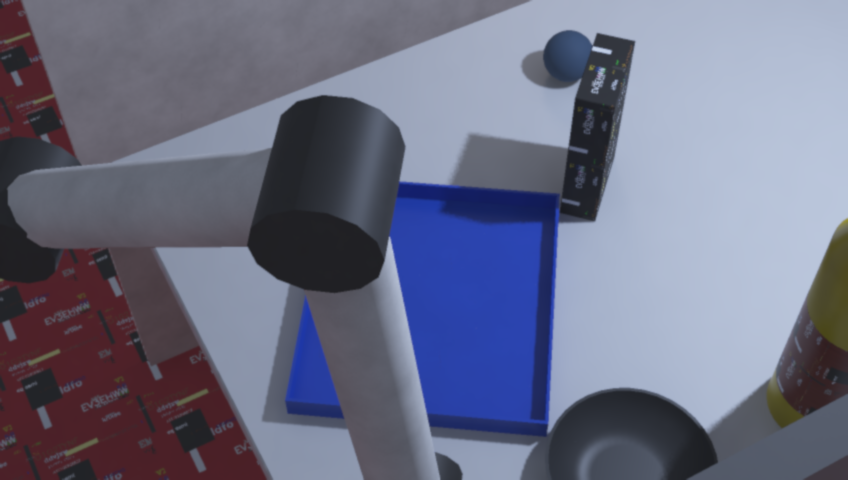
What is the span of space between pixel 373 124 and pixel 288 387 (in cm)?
56.0

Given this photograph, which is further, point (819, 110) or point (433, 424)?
point (819, 110)

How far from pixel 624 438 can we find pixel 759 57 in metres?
0.52

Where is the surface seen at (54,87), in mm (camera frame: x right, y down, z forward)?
(-453, -187, 1528)

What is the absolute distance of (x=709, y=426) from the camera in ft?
3.72

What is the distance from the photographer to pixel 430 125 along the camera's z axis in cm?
135.5

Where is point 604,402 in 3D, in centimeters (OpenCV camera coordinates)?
(16.2, 14.6, 112.3)

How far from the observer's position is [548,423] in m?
1.11

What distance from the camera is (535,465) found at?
3.651 feet

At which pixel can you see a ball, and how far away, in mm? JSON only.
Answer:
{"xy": [567, 55], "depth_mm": 1349}

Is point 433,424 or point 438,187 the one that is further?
point 438,187

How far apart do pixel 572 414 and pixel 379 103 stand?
0.44m

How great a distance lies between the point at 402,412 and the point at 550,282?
0.49 m

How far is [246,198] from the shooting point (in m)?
0.63

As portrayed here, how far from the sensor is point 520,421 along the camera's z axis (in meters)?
1.11

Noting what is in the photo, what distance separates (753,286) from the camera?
1.23m

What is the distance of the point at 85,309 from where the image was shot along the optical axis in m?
2.13

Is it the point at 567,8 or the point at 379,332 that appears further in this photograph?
the point at 567,8
